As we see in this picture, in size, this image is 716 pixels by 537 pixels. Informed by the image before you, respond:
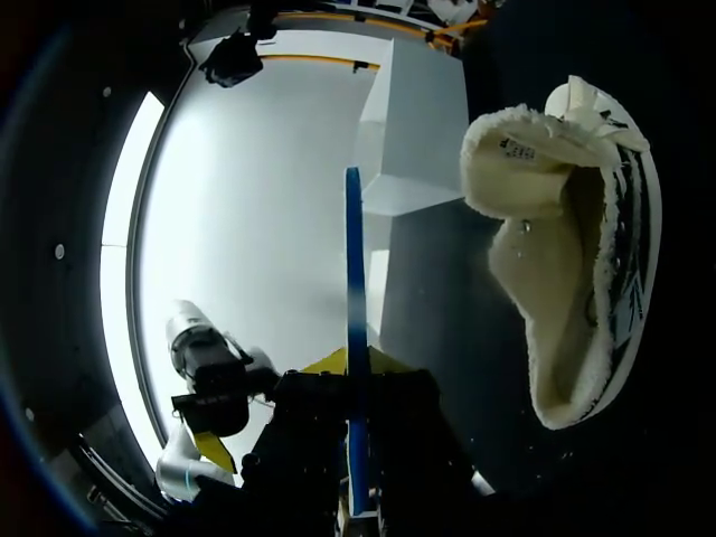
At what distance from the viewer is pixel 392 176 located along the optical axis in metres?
0.30

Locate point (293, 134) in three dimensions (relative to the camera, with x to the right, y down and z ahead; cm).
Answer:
(-45.6, -92.1, 144.0)

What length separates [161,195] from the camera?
4.286 feet

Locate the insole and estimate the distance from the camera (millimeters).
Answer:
(355, 257), 101 millimeters

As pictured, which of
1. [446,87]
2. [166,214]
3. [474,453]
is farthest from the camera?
[166,214]

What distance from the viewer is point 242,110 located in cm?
135.9

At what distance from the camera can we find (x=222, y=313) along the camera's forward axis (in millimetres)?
1455

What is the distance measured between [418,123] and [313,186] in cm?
130.3

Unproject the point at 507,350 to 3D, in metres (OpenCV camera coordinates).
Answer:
(0.164, 0.094, 0.211)

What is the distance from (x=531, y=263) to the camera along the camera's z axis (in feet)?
0.39

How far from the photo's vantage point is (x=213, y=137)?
4.417 ft

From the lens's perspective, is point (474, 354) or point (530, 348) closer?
point (530, 348)

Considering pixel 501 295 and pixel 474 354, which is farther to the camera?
pixel 474 354

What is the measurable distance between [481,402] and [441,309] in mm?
176

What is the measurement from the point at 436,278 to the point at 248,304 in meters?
1.42

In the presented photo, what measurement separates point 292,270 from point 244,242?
38.5 centimetres

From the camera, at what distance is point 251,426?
1397 mm

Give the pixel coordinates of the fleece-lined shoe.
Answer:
[571, 281]

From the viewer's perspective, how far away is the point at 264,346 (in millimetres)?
1511
